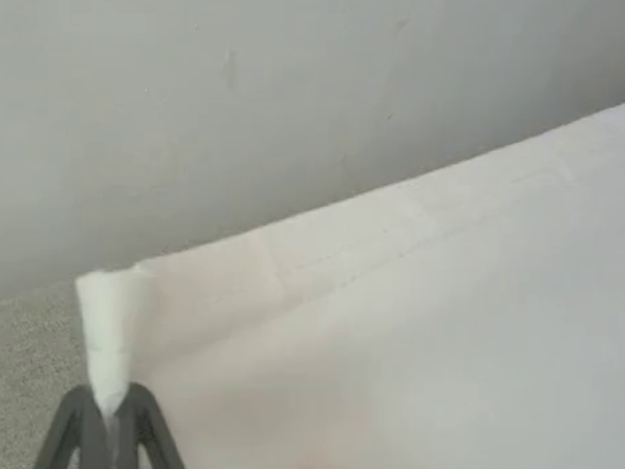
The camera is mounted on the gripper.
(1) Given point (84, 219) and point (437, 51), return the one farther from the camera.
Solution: point (437, 51)
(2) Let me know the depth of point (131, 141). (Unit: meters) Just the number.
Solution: 0.356
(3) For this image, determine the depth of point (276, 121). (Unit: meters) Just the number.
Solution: 0.403
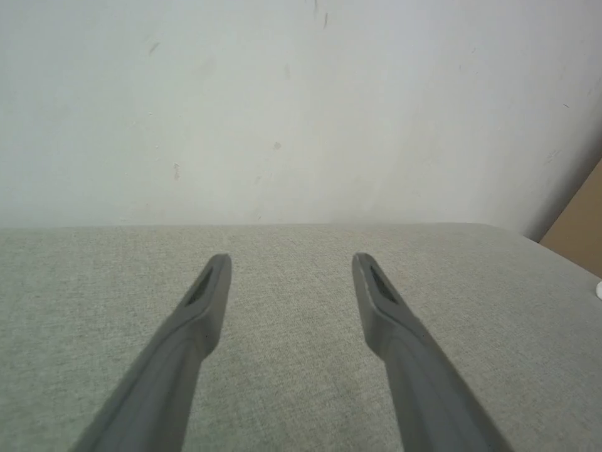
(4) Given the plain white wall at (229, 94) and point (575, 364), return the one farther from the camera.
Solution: plain white wall at (229, 94)
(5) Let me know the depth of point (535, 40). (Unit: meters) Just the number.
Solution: 0.510
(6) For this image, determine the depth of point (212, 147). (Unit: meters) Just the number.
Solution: 0.383
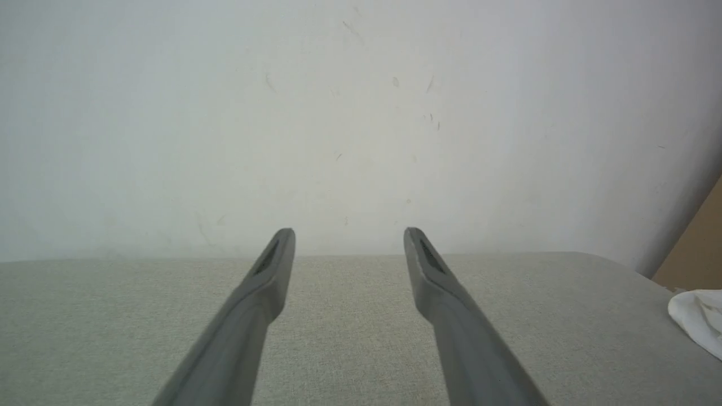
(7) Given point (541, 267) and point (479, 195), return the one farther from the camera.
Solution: point (479, 195)
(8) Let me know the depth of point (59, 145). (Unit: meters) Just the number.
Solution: 0.396
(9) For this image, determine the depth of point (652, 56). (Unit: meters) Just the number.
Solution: 0.550
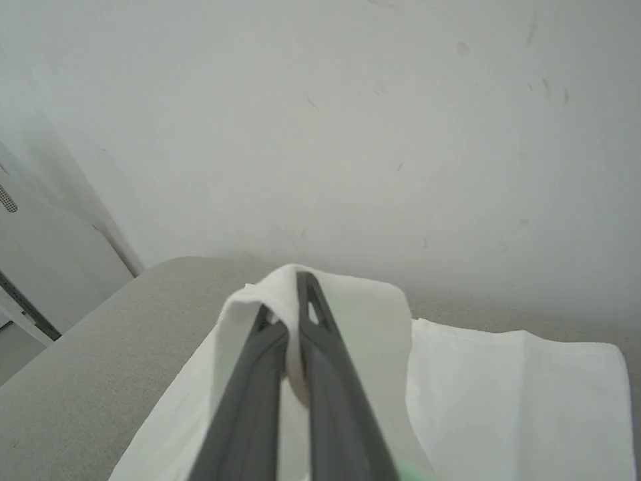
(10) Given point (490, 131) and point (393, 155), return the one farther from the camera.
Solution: point (393, 155)
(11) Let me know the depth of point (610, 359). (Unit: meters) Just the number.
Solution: 0.286
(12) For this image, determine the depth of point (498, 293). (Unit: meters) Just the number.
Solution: 0.533
